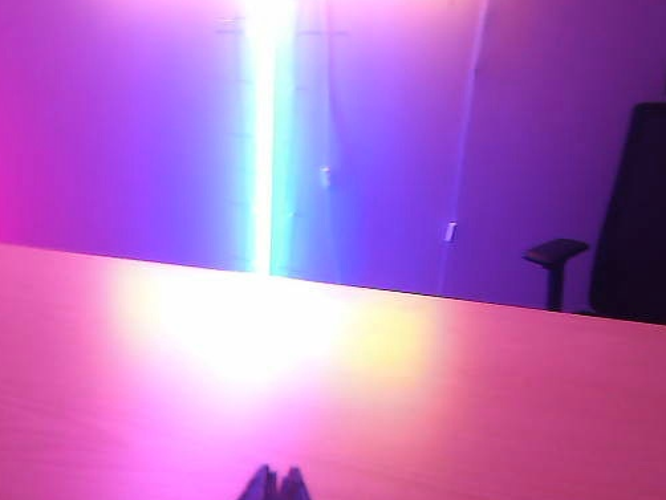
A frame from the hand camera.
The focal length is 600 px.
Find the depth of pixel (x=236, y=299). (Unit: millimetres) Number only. 702
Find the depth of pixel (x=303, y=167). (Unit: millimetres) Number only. 1944
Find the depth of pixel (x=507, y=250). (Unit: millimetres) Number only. 1832
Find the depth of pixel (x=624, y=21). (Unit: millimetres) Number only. 1576
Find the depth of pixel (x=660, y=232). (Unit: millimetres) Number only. 1440
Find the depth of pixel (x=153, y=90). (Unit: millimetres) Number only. 1951
